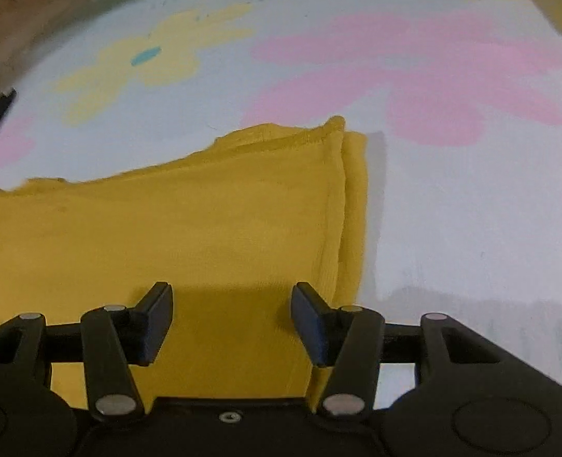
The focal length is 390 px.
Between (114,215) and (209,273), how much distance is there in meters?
0.111

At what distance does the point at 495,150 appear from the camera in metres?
0.224

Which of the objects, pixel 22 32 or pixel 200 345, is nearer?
pixel 200 345

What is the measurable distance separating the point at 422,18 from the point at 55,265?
16.40 inches

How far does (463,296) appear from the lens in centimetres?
18.0

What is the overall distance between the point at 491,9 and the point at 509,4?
3.0 centimetres

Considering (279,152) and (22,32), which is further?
(22,32)

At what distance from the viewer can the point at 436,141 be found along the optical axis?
0.244 meters

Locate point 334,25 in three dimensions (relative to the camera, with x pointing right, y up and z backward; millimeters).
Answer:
(63, 216, -373)

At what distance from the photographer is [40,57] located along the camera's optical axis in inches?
26.20

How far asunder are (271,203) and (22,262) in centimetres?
23.0

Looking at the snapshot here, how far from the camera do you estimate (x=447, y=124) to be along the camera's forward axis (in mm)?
248

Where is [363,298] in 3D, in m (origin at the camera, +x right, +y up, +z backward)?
(0.044, -0.037, -0.199)

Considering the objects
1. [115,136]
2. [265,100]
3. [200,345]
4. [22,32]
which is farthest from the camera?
[22,32]

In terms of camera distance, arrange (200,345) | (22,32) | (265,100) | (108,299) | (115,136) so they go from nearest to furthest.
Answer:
(200,345) < (108,299) < (265,100) < (115,136) < (22,32)

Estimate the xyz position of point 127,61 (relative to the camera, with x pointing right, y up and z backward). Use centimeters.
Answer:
(-21.5, 23.9, -48.3)

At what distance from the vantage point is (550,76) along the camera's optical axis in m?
0.244

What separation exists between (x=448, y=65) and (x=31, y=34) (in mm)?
988

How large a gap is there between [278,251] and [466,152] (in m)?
0.140

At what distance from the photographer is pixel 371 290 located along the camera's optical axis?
20.0cm

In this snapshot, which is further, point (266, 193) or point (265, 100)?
point (265, 100)

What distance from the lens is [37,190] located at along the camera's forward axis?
0.352 metres

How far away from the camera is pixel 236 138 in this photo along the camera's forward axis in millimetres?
285
